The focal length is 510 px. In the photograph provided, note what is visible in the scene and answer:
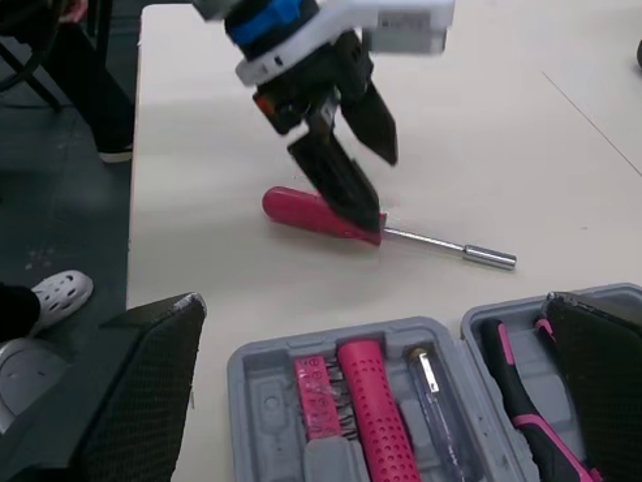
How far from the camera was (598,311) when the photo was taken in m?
0.082

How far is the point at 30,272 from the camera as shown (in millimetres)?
1197

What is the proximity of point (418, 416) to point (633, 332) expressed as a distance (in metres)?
0.189

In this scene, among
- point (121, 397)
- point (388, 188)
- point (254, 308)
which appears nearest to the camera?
point (121, 397)

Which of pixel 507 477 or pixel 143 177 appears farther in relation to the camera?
pixel 143 177

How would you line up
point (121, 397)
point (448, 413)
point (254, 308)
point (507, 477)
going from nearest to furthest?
point (121, 397) < point (507, 477) < point (448, 413) < point (254, 308)

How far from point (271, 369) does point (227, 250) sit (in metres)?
0.101

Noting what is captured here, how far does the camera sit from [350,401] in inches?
9.97

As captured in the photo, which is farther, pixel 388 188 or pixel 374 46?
pixel 388 188

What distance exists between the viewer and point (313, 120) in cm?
26.6

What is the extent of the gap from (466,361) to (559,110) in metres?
0.303

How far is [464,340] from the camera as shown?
0.267 meters

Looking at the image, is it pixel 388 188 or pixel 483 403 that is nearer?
pixel 483 403

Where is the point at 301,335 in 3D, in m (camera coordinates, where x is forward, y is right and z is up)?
(0.270, -0.010, -0.051)

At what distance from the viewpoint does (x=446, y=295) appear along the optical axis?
0.314 meters

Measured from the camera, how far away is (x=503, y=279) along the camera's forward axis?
0.322 m

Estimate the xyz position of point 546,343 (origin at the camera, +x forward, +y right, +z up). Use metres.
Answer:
(0.275, 0.126, -0.057)

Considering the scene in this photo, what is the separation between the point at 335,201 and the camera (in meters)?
0.286

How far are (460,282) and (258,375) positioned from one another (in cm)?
14.0

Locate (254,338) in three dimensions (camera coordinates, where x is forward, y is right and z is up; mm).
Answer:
(294, -38, -56)

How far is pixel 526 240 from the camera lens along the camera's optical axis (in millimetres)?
345

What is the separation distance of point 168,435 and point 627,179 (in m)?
0.415
